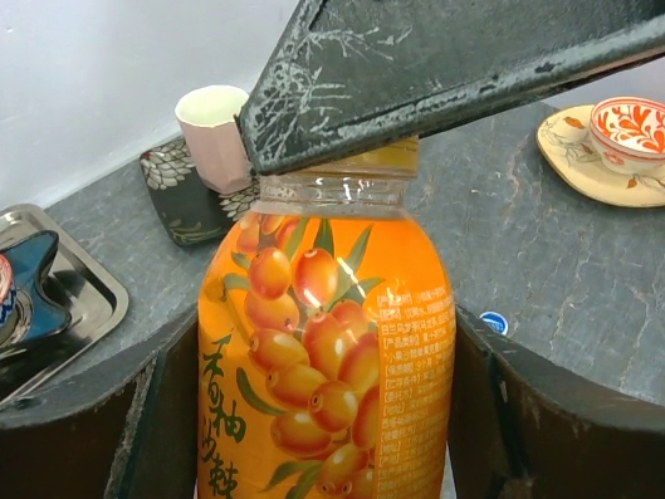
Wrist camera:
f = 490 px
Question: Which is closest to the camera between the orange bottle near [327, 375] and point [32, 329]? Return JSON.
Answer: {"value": "orange bottle near [327, 375]"}

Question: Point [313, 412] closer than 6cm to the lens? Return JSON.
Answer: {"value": false}

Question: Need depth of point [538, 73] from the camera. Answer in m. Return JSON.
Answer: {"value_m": 0.076}

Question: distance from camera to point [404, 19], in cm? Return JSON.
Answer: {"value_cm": 8.3}

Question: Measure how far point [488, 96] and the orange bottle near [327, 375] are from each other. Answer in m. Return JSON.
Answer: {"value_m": 0.057}

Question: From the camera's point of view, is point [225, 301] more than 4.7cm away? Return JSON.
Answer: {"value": true}

